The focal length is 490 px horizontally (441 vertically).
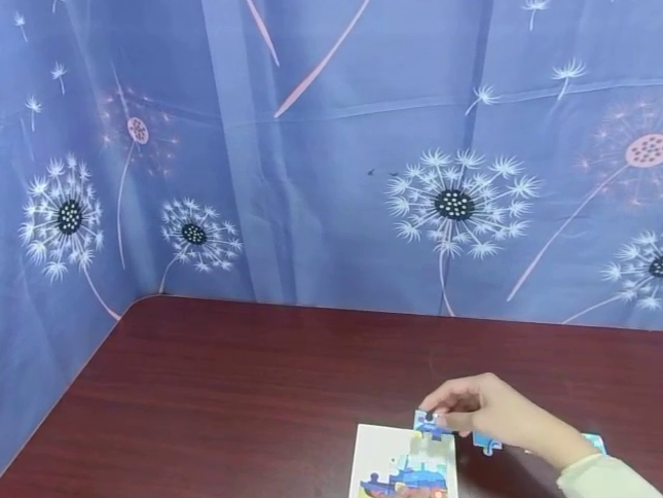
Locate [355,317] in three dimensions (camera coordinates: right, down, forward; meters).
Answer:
(0.035, 0.118, 0.774)

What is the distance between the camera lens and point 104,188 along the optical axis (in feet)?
2.245

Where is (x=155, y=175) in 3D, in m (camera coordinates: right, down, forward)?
(-0.250, -0.115, 0.674)

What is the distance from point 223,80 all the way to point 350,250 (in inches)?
11.95

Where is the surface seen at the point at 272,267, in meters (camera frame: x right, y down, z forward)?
(-0.089, 0.031, 0.736)

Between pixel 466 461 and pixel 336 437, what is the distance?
0.145 m

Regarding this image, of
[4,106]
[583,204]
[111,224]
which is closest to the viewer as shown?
[4,106]

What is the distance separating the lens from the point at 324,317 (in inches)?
30.57

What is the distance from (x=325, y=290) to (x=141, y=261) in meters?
0.308

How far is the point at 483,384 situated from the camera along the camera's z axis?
0.516m

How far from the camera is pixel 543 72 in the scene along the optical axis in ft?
1.618

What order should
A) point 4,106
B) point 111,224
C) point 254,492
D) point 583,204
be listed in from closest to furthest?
1. point 4,106
2. point 254,492
3. point 583,204
4. point 111,224

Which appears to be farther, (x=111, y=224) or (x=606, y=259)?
(x=111, y=224)

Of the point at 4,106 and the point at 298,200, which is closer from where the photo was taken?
the point at 4,106

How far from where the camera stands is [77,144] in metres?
0.614

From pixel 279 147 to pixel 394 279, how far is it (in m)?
0.273

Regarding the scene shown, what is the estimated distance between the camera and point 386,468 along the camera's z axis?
0.552 meters

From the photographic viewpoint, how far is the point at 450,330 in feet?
2.425

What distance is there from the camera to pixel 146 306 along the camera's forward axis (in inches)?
31.93

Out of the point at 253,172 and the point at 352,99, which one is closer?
the point at 352,99

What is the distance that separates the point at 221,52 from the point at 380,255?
358mm

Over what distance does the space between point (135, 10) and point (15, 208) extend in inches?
11.01

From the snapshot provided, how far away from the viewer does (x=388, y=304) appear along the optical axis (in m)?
0.764
